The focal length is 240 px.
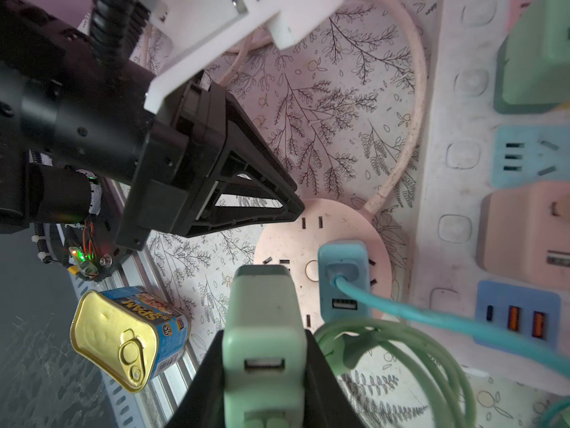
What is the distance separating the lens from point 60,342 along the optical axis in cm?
30.0

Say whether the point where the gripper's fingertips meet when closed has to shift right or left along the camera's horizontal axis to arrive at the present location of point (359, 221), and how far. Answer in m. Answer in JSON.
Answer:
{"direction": "right", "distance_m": 0.060}

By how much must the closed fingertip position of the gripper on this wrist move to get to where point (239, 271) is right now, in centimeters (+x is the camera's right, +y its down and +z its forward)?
(-1.0, -2.5, 0.7)

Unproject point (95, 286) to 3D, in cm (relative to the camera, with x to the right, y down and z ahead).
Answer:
(-24.1, 8.7, 28.6)

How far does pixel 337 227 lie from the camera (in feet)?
0.58

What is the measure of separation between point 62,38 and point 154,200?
2.75 inches

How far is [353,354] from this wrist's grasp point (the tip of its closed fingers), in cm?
5.5

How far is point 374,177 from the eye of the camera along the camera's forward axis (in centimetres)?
19.7

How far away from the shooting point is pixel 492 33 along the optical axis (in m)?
0.15

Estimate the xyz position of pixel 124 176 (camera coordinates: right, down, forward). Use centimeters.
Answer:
(-7.9, -1.7, 11.1)

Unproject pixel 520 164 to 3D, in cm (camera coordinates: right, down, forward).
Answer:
(13.1, -2.6, 14.6)

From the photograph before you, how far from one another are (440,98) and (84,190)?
1.192ft

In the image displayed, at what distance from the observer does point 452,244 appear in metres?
0.15

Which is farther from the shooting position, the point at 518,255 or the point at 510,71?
the point at 510,71

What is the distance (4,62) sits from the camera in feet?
0.25

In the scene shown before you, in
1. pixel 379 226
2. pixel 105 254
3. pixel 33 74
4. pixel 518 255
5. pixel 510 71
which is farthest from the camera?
pixel 105 254

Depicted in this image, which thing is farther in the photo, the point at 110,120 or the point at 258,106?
the point at 258,106

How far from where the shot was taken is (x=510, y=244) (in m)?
0.12

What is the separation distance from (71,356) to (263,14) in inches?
16.40

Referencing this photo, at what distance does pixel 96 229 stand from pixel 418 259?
0.34m

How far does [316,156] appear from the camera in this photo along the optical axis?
0.21 meters

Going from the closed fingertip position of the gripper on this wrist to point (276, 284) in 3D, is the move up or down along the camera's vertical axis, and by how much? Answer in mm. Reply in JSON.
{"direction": "up", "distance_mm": 23}

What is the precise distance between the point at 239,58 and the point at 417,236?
215 mm

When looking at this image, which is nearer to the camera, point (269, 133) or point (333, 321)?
point (333, 321)

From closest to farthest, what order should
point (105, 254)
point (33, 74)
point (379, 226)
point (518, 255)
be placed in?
point (33, 74) < point (518, 255) < point (379, 226) < point (105, 254)

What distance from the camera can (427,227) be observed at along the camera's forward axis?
15.8 cm

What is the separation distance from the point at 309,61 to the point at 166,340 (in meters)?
0.27
